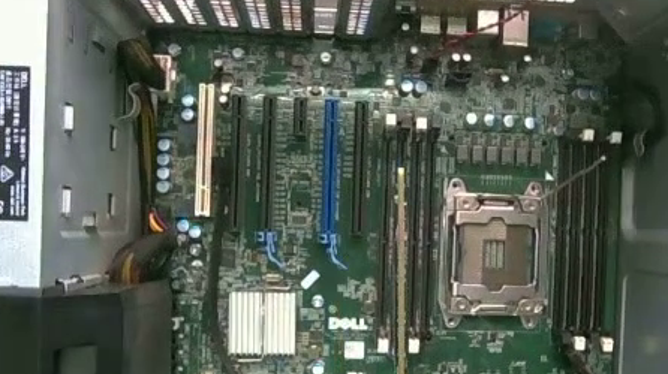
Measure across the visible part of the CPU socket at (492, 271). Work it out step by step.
Actual span ≈ 8.4 cm
Endpoints: (491, 316), (495, 195)
Span in pixels = √((495 − 491)² + (316 − 195)²) = 121 px
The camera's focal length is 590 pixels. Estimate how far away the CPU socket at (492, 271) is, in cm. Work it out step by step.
Distance = focal length × actual span ÷ span in pixels = 590 × 8.4 ÷ 121 = 41.0 cm
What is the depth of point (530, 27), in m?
0.402
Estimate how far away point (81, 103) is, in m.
0.285
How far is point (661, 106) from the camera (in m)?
0.380
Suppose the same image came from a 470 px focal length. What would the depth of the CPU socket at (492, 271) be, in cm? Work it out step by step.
Distance = focal length × actual span ÷ span in pixels = 470 × 8.4 ÷ 121 = 32.6 cm
